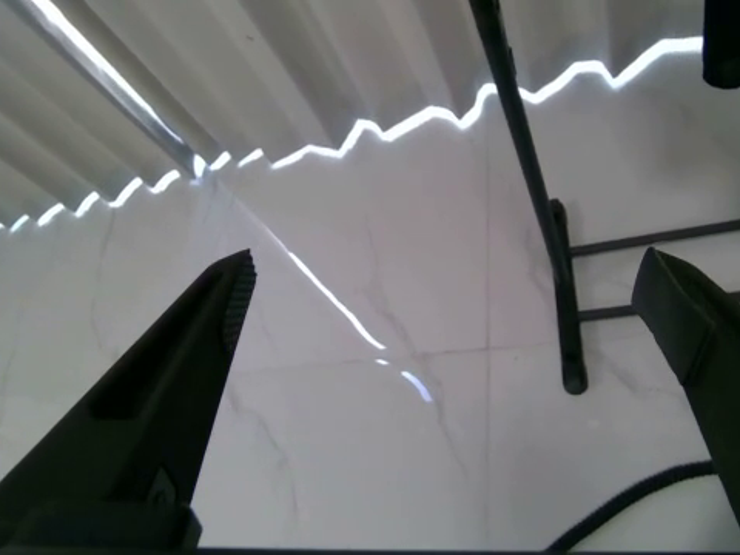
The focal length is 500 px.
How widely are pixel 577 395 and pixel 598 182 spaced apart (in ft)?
1.462

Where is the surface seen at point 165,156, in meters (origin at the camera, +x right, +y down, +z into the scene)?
(-0.620, -0.369, 1.567)

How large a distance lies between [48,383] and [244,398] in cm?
66.7

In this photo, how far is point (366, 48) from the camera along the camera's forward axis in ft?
4.025

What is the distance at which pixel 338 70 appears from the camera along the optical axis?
4.251 feet

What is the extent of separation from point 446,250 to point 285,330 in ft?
1.287

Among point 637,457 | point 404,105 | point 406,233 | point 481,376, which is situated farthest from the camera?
point 404,105

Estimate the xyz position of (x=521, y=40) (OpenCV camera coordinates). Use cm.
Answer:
(36.2, -56.3, 116.3)

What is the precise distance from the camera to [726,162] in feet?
2.905

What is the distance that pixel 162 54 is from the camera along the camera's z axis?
1.276m

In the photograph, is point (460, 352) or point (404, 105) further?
point (404, 105)

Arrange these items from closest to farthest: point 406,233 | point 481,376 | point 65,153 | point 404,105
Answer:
point 481,376
point 406,233
point 404,105
point 65,153

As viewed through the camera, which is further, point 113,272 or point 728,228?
point 113,272

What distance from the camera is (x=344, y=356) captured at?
1.017 meters

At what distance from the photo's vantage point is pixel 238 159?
1.527m

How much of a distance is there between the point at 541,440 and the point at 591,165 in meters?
0.574

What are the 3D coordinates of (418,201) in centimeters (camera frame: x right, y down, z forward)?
(11.3, -17.4, 114.6)

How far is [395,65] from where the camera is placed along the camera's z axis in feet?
4.133

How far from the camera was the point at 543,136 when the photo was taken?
110.1 cm

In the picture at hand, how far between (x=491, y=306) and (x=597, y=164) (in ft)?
1.255

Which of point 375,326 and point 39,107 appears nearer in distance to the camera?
point 375,326

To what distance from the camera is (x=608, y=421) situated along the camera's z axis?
751mm

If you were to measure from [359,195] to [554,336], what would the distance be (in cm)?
60.3
